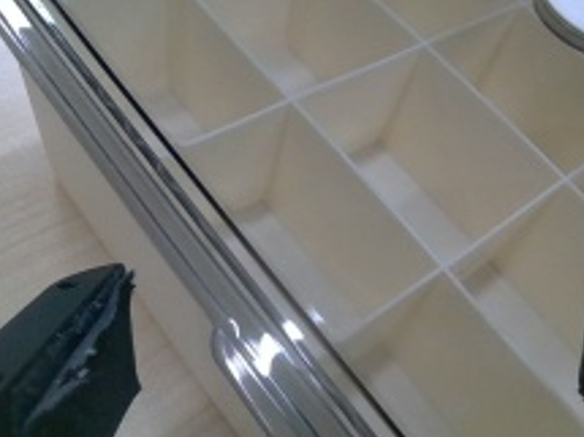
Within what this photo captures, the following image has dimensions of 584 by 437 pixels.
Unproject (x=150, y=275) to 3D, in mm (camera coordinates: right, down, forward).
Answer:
(-37, 15, 154)

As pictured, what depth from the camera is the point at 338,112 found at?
19.2 centimetres

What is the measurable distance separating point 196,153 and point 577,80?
5.83 inches

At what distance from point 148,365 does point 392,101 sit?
12.2 centimetres

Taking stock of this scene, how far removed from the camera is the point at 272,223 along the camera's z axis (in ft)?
0.653

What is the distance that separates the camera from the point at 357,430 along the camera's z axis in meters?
0.083

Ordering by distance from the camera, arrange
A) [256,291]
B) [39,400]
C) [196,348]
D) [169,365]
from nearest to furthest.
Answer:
[39,400], [256,291], [196,348], [169,365]

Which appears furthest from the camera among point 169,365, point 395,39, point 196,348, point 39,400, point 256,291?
point 395,39

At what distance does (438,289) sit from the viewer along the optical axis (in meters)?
0.151

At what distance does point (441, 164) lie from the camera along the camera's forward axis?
211 millimetres

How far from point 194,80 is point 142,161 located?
0.343ft

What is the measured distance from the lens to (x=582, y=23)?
16.6 cm

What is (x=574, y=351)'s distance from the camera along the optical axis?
19.6 centimetres

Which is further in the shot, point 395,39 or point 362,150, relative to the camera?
point 362,150

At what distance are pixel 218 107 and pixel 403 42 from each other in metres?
0.066

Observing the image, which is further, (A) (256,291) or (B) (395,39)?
(B) (395,39)

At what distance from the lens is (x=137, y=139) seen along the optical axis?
0.352 ft

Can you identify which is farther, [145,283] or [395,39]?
[395,39]

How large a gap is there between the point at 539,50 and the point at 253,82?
118 millimetres

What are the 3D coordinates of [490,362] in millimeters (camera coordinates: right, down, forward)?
(50, 37, 147)

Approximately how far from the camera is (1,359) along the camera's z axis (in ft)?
0.223

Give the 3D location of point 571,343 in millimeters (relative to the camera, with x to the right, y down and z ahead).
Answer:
(95, 42, 196)
